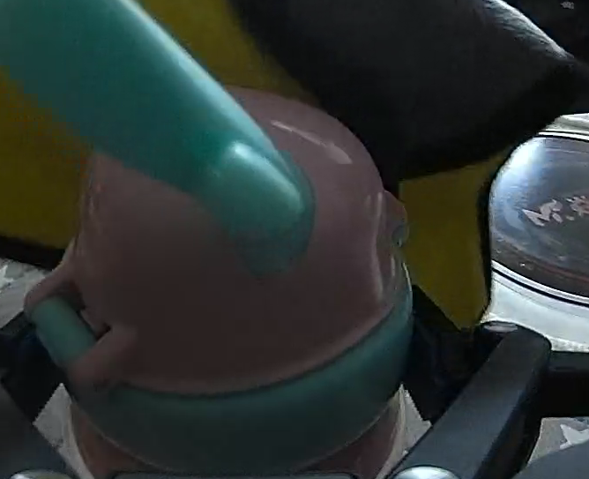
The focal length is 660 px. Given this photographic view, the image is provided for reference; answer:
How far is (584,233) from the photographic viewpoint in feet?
1.51

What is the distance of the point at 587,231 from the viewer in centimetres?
46.3

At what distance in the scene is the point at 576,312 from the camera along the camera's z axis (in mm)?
391

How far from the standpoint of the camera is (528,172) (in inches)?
21.04

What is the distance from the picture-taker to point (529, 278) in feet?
1.38

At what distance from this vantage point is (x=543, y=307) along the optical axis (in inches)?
15.68
